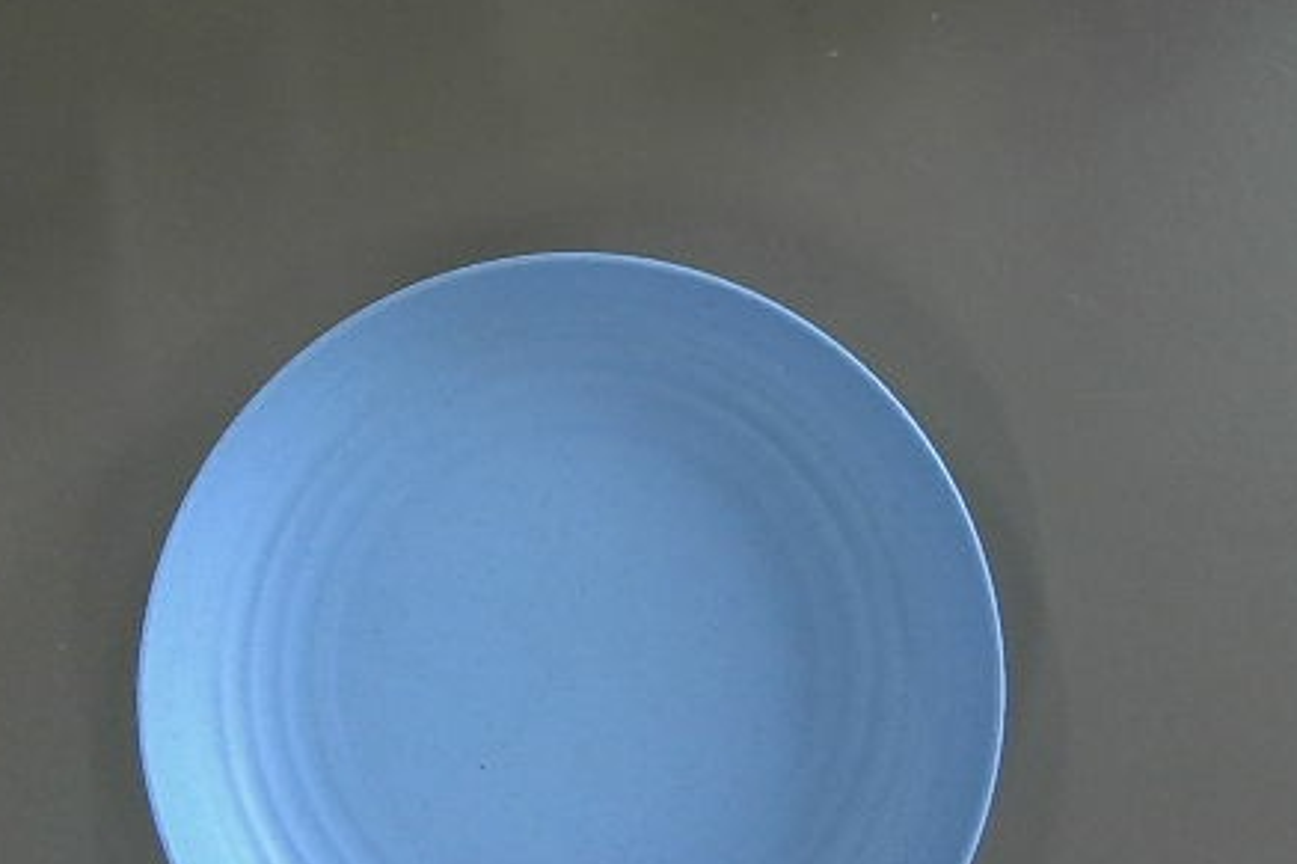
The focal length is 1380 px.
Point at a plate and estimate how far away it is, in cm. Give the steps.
Location: (574, 645)
Edges: (140, 641), (1004, 641)
Span in pixels = 1004 - 140 = 864 px
Physical span ≈ 22.6 cm
Distance = focal length · physical span / span in pixels = 1380 · 22.6 / 864 = 36.1 cm
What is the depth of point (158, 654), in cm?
35.9
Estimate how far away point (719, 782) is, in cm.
38.0
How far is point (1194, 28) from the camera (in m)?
0.41
